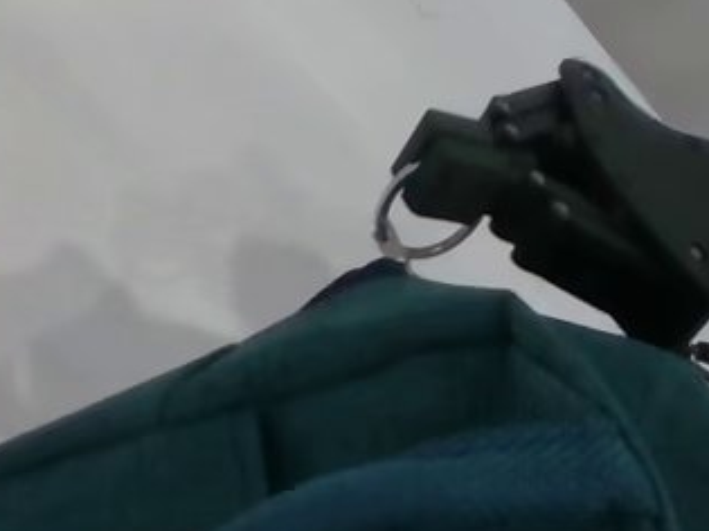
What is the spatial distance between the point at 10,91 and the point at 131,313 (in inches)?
3.45

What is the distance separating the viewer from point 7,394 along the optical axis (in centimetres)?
39.5

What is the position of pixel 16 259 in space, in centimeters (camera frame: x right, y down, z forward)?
(-10.3, -0.2, 42.5)

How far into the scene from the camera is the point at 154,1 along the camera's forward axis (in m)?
0.55

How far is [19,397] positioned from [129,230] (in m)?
0.09

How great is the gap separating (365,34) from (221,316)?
0.22 metres

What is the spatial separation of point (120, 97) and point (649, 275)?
23.3cm

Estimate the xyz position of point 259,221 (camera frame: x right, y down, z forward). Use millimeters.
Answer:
(-35, -16, 514)

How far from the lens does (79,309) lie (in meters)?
0.43

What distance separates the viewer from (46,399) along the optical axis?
40.3 cm

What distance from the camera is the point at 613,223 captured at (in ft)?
1.13

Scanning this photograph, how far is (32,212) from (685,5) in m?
1.32

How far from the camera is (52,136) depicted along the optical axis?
0.47 m

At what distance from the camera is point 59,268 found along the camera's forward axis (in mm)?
435

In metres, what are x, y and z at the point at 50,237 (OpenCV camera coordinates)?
(-0.096, -0.009, 0.440)

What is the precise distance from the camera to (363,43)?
637mm

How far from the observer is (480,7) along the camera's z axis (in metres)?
0.74
